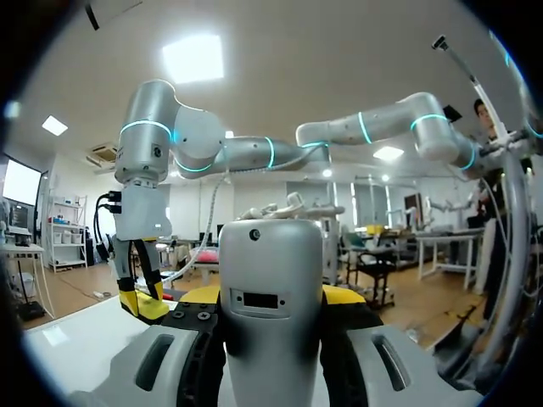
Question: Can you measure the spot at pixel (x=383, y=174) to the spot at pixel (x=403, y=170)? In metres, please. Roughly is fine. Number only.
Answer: 0.7

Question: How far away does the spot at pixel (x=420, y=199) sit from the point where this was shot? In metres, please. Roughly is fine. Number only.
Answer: 4.2

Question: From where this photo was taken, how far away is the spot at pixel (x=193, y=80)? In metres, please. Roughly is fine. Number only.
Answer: 1.5

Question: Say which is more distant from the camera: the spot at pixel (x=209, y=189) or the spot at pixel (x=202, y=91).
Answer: spot at pixel (x=209, y=189)

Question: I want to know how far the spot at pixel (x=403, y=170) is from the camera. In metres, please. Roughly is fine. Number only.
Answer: 4.2

